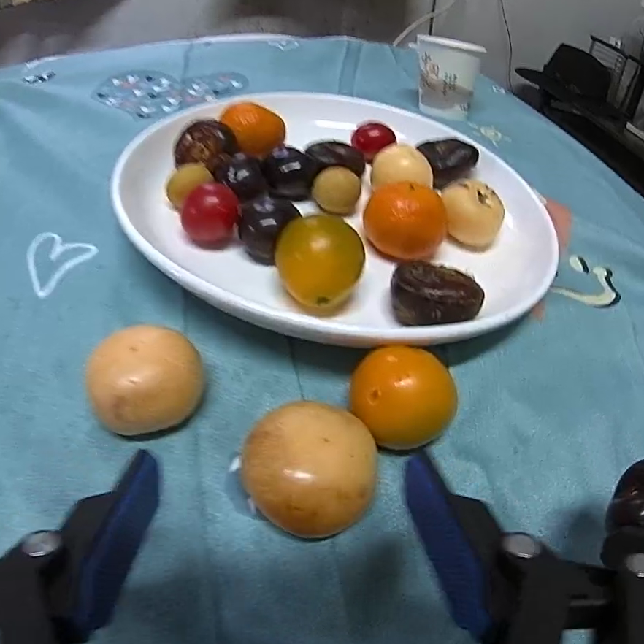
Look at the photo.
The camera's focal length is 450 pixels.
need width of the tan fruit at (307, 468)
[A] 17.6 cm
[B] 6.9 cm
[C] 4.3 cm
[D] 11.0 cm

C

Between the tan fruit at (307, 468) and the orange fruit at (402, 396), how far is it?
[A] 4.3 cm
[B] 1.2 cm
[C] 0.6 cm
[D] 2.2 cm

A

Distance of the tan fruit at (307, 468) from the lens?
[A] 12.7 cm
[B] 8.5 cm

A

